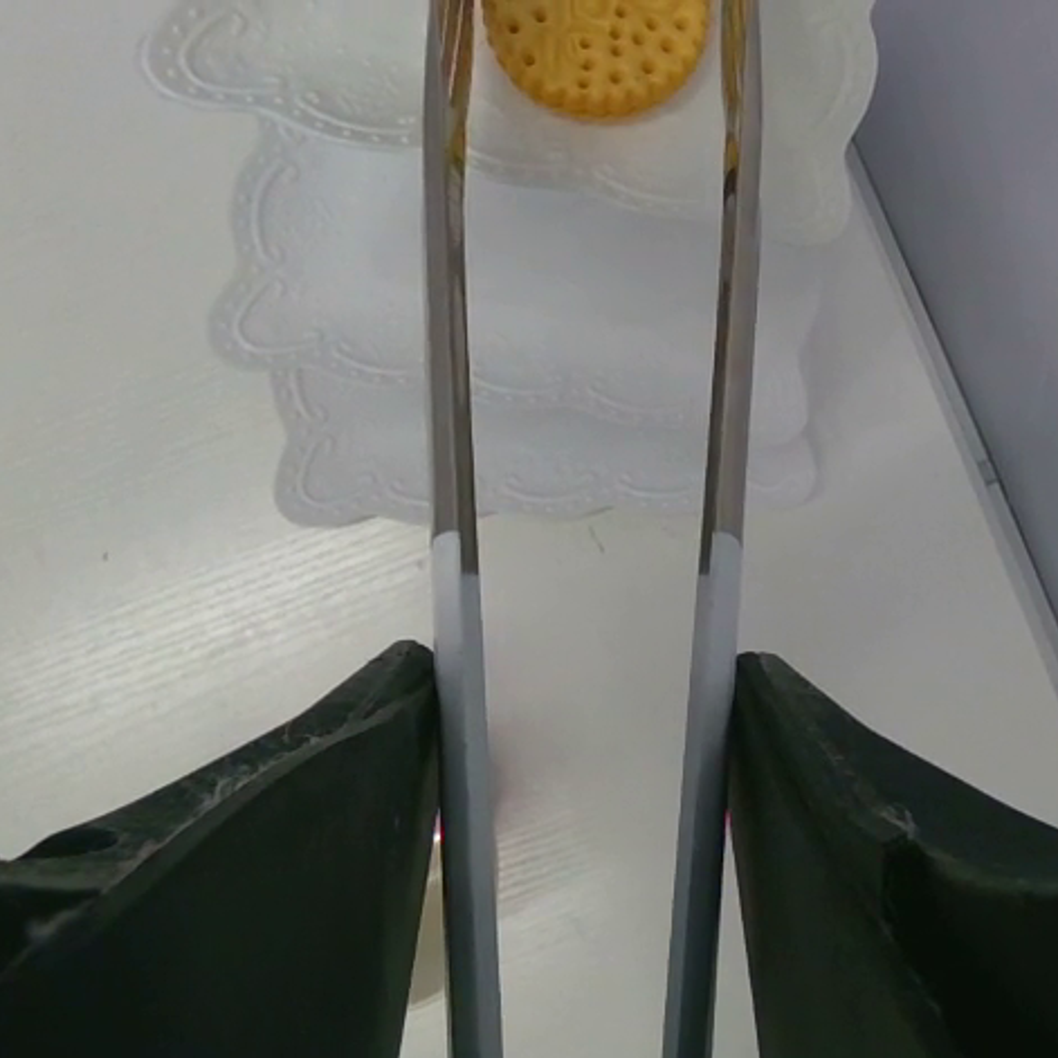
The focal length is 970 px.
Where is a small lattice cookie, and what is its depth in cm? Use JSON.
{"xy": [596, 57], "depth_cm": 20.4}
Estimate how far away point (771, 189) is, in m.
0.209
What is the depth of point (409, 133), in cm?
20.3
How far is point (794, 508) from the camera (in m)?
0.472
